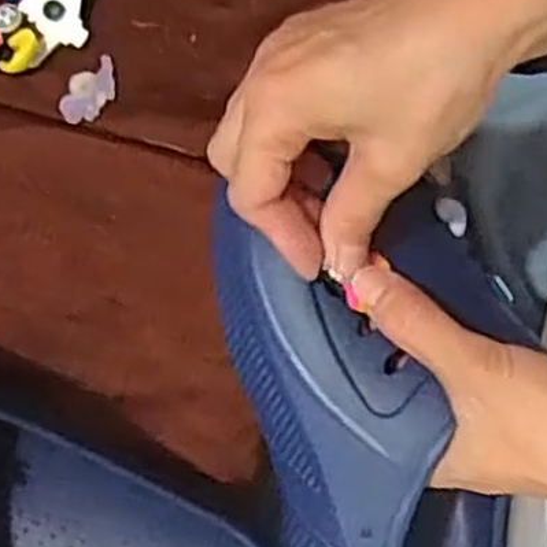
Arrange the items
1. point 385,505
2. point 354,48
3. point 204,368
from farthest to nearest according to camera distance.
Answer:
point 204,368
point 385,505
point 354,48

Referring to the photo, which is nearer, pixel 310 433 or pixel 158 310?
pixel 310 433

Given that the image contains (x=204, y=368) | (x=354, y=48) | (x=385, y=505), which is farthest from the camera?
(x=204, y=368)

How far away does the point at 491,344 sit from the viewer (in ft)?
1.092

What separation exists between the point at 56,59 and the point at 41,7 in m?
0.028

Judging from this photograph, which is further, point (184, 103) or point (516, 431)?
point (184, 103)

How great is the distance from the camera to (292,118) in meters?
0.312

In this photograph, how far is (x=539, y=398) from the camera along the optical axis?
32.3 centimetres

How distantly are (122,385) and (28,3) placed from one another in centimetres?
20.6

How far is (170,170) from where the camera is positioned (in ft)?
1.545

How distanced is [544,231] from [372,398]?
0.255 metres

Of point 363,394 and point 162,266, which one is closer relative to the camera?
point 363,394

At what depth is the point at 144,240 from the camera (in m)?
0.468

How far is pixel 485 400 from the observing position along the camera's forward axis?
1.080 feet

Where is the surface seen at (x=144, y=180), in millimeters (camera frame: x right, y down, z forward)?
(-64, -47, 472)

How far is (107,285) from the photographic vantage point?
46.5 cm

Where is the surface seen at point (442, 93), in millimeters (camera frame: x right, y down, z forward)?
(54, -58, 300)

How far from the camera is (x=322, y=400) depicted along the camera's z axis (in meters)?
0.361

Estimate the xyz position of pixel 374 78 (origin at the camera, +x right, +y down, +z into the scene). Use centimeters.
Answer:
(3.3, -6.3, 30.2)

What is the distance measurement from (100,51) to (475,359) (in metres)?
0.268

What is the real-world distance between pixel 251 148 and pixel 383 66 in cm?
5.4

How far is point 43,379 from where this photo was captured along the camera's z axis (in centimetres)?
44.8
